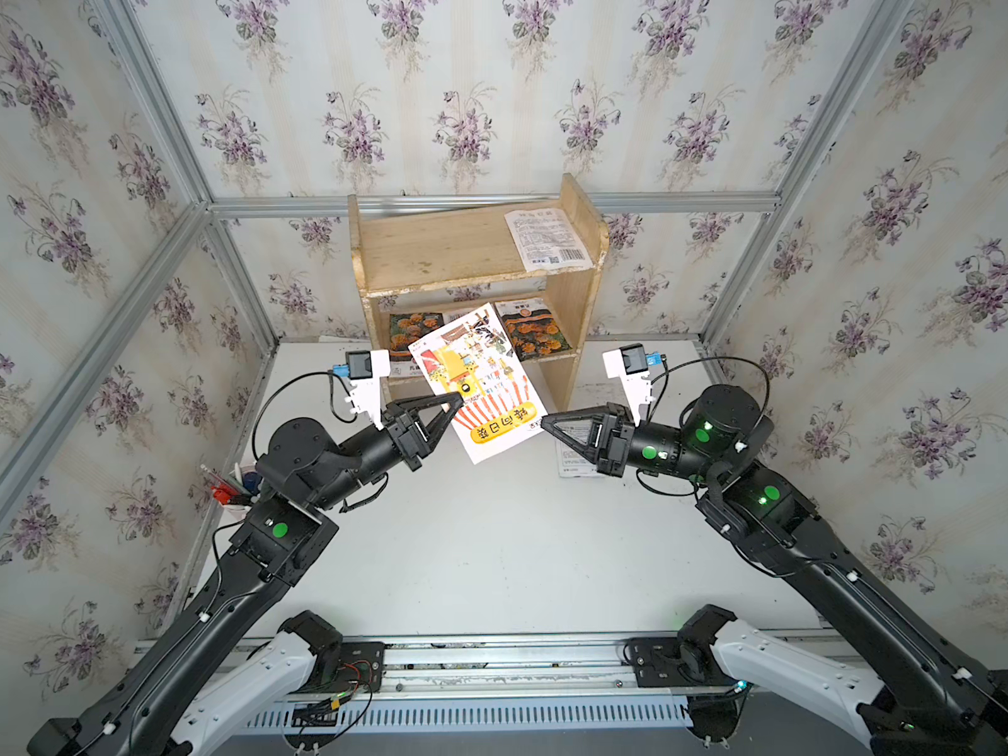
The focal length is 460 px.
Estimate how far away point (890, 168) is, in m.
0.760
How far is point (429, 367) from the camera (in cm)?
56.5
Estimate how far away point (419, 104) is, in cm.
84.7
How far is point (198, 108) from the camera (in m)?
0.828
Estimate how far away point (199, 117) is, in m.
0.841
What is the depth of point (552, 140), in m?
0.900
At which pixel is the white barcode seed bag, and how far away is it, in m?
(542, 237), 0.782 m
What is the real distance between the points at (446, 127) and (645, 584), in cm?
92.6
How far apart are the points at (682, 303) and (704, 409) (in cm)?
83.4
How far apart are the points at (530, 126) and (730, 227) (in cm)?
51.3
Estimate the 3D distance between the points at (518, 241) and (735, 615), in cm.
65.6
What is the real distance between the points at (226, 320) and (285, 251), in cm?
21.5
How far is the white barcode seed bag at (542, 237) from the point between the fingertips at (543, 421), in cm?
36.4
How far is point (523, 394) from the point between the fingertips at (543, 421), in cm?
4.2
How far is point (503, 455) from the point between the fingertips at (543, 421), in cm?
6.6
